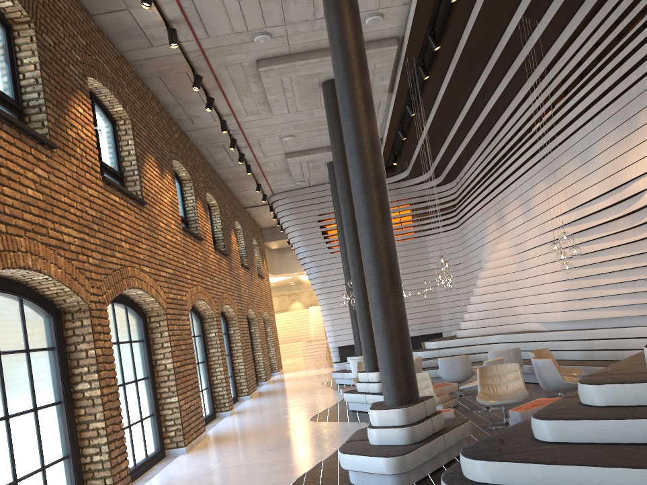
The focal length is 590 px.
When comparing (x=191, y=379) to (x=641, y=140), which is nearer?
(x=641, y=140)

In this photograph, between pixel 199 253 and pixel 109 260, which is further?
pixel 199 253

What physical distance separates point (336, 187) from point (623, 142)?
30.2ft

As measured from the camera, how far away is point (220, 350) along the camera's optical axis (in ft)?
42.0

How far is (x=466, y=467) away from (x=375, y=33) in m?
7.61

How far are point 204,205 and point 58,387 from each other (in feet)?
26.6

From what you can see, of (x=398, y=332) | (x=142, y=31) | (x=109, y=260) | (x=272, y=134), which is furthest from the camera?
(x=272, y=134)

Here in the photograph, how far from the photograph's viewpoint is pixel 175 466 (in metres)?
7.97

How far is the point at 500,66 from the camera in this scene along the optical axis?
10.6m

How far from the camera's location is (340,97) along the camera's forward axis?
21.3 feet

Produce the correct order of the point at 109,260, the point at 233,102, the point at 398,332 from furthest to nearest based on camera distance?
the point at 233,102 > the point at 109,260 > the point at 398,332

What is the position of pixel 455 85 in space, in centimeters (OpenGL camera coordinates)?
(249, 294, -1164)

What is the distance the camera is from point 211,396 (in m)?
12.5

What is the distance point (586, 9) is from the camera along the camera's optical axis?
27.3 feet

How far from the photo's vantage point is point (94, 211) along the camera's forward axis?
22.9ft

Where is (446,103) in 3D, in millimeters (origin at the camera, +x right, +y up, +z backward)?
(2517, 2817, -12561)

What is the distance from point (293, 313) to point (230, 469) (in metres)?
30.3

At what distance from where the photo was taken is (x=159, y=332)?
358 inches

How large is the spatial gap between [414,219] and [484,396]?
11416mm

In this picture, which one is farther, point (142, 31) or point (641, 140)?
point (142, 31)

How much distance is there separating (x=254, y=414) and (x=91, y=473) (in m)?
6.29

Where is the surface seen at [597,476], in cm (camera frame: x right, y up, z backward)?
(166, -141, -348)

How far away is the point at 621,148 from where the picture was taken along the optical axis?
25.6ft
